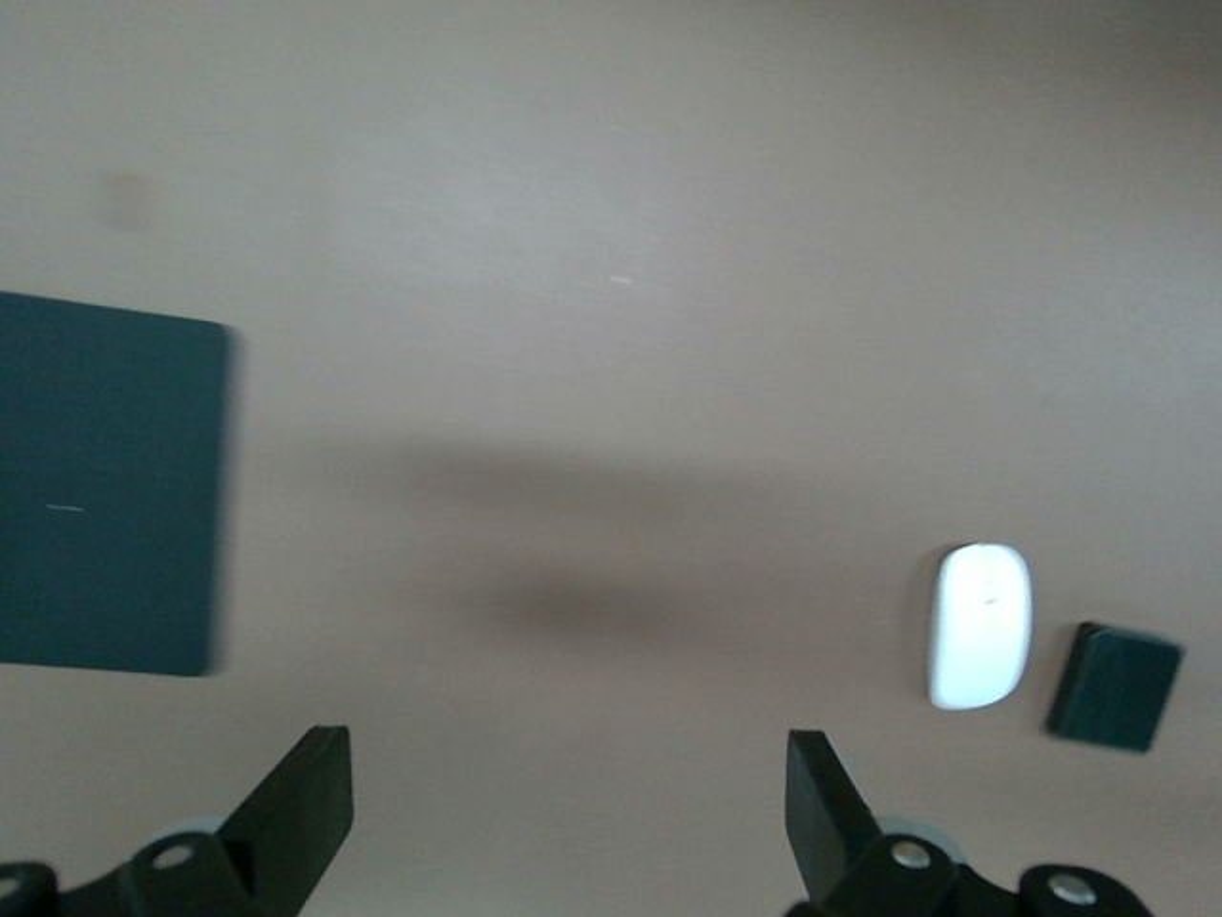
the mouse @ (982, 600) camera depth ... 0.46 m
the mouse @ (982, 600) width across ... 0.06 m
